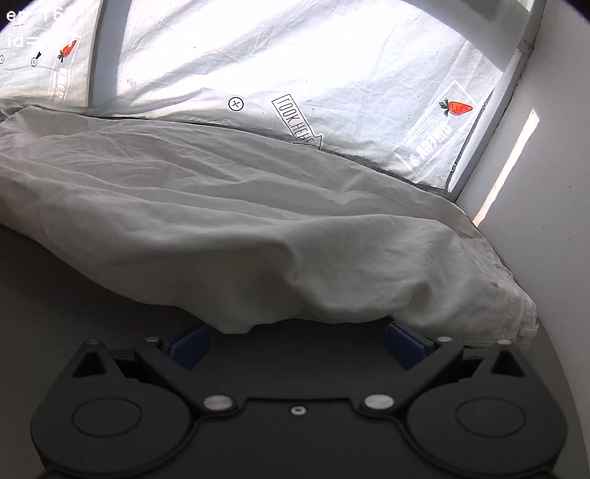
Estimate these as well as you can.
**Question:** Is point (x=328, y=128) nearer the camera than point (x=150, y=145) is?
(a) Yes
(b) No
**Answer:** (b)

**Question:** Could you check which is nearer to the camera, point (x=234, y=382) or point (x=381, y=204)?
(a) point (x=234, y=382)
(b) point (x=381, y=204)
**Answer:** (a)

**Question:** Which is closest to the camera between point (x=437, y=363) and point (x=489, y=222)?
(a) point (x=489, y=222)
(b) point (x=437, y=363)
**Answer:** (b)

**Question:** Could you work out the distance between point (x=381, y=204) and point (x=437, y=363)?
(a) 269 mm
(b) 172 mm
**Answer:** (a)

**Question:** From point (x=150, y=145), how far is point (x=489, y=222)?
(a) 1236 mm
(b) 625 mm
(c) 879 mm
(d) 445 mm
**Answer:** (b)

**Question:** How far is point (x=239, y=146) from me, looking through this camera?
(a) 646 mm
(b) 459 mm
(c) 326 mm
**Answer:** (c)

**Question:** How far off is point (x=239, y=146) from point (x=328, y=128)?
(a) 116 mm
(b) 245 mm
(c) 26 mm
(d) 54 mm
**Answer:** (b)

